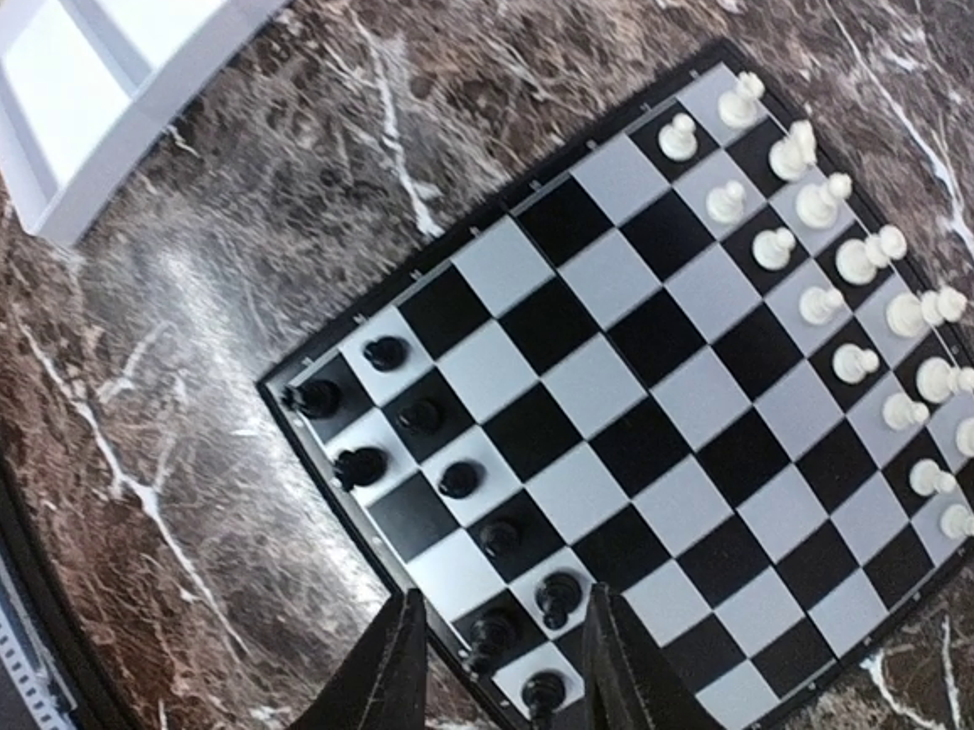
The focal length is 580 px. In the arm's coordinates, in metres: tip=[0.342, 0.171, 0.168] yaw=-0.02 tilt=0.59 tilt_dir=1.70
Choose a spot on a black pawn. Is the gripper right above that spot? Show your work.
Black pawn: pixel (558, 595)
Spot straight below the gripper: (539, 500)
Gap right in the picture ≈ 0.009 m
Gap up in the picture ≈ -0.039 m
Picture right, in the arm's axes = (cos(yaw), sin(yaw)) = (cos(-0.02), sin(-0.02)) = (1.000, -0.020)
Picture up, in the arm's axes = (-sin(yaw), cos(yaw)) = (0.020, 1.000)
Move = gap right × picture right + gap up × picture up = 0.009 × (1.000, -0.020) + (-0.039) × (0.020, 1.000) = (0.008, -0.039) m
Target = tip + move = (0.342, 0.171) + (0.008, -0.039) = (0.350, 0.132) m
Distance to move = √(0.008² + (-0.039)²) = 0.040 m
Lined up (within 0.02 m)? 0.040 ≥ 0.02, so no
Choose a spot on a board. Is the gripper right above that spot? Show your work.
Board: pixel (651, 410)
Spot straight below the gripper: (539, 500)
Gap right in the picture ≈ 0.046 m
Gap up in the picture ≈ 0.036 m
Picture right, in the arm's axes = (cos(yaw), sin(yaw)) = (cos(-0.02), sin(-0.02)) = (1.000, -0.020)
Picture up, in the arm's axes = (-sin(yaw), cos(yaw)) = (0.020, 1.000)
Move = gap right × picture right + gap up × picture up = 0.046 × (1.000, -0.020) + 0.036 × (0.020, 1.000) = (0.047, 0.035) m
Target = tip + move = (0.342, 0.171) + (0.047, 0.035) = (0.389, 0.206) m
Distance to move = √(0.047² + 0.035²) = 0.059 m
Lined up (within 0.02 m)? 0.059 ≥ 0.02, so no
